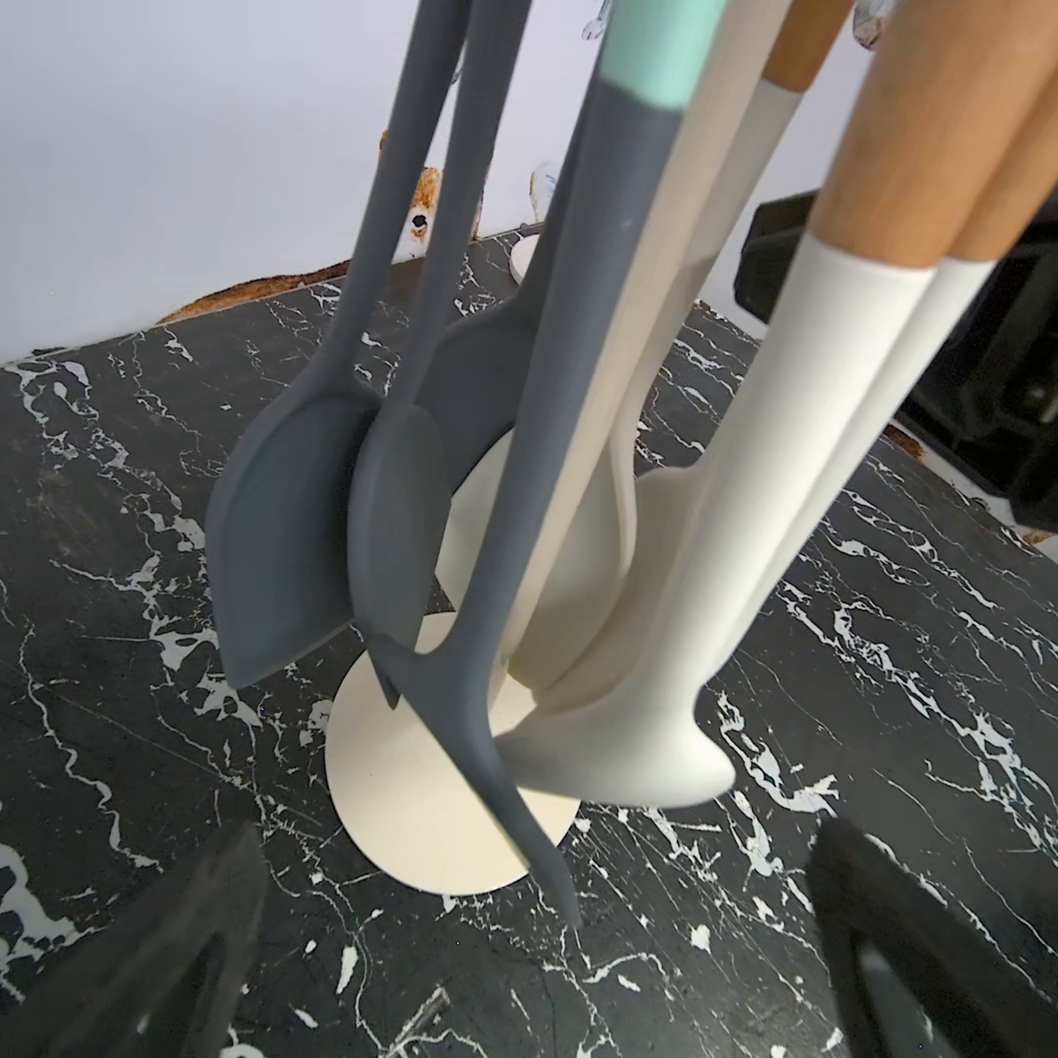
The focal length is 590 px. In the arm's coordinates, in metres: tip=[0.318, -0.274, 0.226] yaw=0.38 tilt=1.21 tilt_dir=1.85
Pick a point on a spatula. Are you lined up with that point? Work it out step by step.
Spatula: pixel (955, 60)
Going straight down, the gripper lands at: (412, 993)
Offset right in the image ≈ 0.013 m
Offset up in the image ≈ 0.039 m
Image right, in the arm's axes = (cos(yaw), sin(yaw)) = (cos(0.38), sin(0.38)) = (0.929, 0.371)
Image up, in the arm's axes = (-sin(yaw), cos(yaw)) = (-0.371, 0.929)
Move = offset right × image right + offset up × image up = 0.013 × (0.929, 0.371) + 0.039 × (-0.371, 0.929) = (-0.002, 0.041) m
Target = tip + move = (0.318, -0.274) + (-0.002, 0.041) = (0.316, -0.233) m
Distance to move = √((-0.002)² + 0.041²) = 0.041 m
Lined up (within 0.02 m)? 0.041 ≥ 0.02, so no
